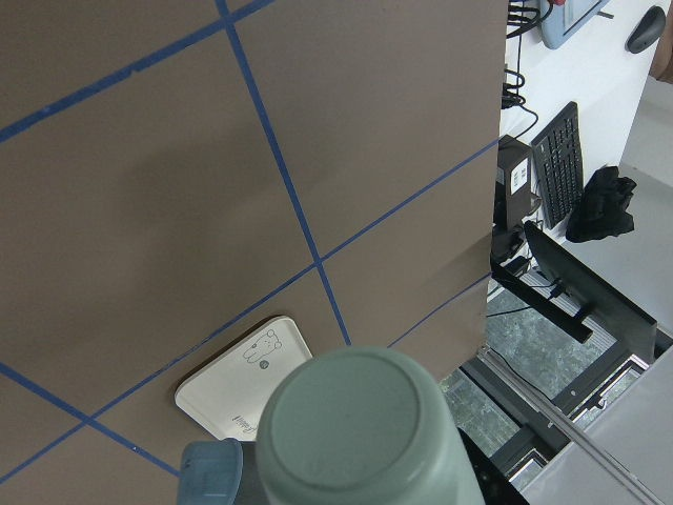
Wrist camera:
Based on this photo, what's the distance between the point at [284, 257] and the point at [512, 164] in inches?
Around 22.6 inches

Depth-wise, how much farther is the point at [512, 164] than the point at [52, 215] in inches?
Around 21.2 inches

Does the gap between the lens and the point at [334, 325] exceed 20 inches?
Yes

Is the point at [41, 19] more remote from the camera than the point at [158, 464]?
No

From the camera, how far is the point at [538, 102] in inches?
Around 41.2 inches

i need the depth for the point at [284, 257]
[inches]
Around 28.4 inches

